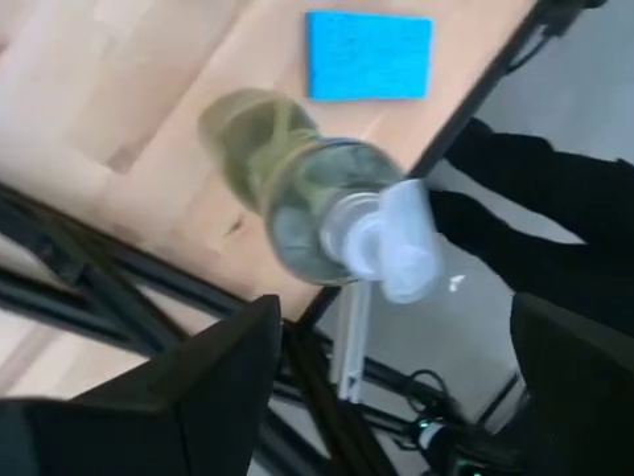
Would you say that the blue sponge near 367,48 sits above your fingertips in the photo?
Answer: Yes.
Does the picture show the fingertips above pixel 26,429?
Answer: Yes.
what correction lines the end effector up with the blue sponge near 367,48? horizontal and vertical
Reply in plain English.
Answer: 0.6 centimetres left and 8.5 centimetres up in the end effector's frame.
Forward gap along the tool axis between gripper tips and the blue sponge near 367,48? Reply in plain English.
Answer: I'd say 27.4 centimetres.
